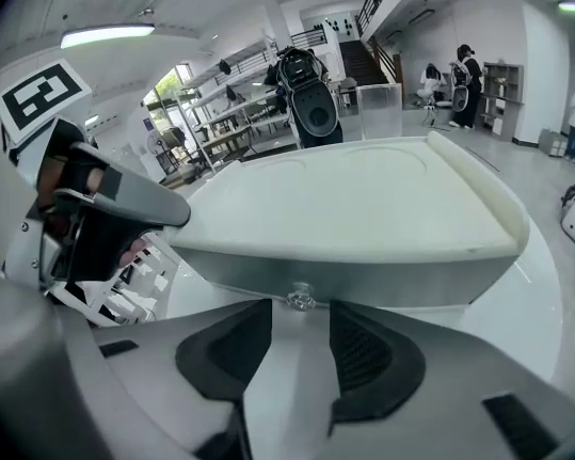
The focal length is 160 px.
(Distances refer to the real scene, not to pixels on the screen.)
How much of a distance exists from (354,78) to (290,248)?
5461 millimetres

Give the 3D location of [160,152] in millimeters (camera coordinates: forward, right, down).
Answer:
(4034, -4027, -2365)

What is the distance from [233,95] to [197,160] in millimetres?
1775

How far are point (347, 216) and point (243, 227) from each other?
6.5cm

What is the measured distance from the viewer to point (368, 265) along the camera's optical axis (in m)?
0.074

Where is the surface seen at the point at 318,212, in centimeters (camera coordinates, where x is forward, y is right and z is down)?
(9.0, 1.8, -1.0)

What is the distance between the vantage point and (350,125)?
263.8cm

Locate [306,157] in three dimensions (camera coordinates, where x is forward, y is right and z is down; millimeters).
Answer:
(153, 19, -74)

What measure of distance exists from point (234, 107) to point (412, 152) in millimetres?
3291

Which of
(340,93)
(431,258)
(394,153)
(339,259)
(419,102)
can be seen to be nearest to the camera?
(431,258)

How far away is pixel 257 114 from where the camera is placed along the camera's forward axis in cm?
297.7

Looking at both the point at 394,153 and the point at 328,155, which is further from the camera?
the point at 328,155

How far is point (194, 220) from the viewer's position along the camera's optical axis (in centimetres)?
13.1

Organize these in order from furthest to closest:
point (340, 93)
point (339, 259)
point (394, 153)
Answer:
1. point (340, 93)
2. point (394, 153)
3. point (339, 259)

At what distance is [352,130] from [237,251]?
3.477 metres

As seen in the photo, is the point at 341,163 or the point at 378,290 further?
the point at 341,163

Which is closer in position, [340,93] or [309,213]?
[309,213]

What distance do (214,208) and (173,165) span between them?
588.3 centimetres

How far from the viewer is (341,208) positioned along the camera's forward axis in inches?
3.94

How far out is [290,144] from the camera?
2636 mm

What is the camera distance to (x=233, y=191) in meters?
0.147

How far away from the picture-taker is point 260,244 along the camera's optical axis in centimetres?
8.9

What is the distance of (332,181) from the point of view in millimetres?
108
